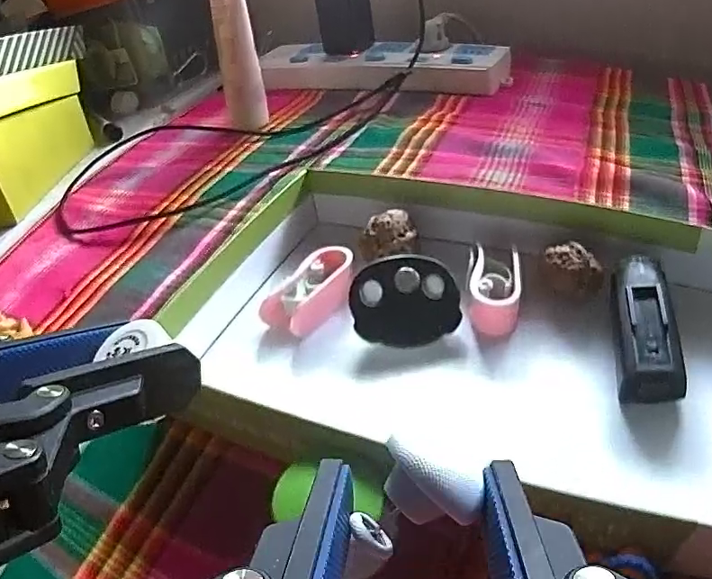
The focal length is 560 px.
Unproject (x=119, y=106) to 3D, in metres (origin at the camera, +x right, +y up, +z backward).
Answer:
(-0.273, 0.211, -0.571)

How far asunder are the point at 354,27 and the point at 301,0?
0.617 feet

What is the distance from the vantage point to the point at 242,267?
260 mm

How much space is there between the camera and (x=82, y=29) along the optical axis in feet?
1.735

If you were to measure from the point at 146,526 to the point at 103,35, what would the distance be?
1.823ft

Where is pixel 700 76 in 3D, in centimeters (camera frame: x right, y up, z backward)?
(34.1, 22.6, -45.4)

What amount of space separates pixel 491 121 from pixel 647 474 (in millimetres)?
297

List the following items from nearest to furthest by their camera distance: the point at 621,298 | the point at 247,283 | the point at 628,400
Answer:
the point at 628,400 → the point at 621,298 → the point at 247,283

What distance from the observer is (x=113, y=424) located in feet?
0.405

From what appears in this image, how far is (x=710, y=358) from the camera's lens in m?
0.194

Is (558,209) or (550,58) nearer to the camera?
(558,209)

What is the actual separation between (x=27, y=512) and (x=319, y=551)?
0.180 ft

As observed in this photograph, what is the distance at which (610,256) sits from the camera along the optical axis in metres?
0.238

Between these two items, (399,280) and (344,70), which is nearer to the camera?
(399,280)

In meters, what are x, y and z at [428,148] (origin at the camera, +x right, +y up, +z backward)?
(0.047, 0.096, -0.365)

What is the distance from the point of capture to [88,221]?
378 mm

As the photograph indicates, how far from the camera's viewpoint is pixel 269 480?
192 millimetres

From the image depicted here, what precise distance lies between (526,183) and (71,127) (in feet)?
1.387

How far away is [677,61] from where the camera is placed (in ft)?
1.562

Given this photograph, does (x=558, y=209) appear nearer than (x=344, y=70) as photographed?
Yes

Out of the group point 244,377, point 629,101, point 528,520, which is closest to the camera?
point 528,520

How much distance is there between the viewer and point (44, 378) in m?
0.119

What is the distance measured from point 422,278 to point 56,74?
431mm
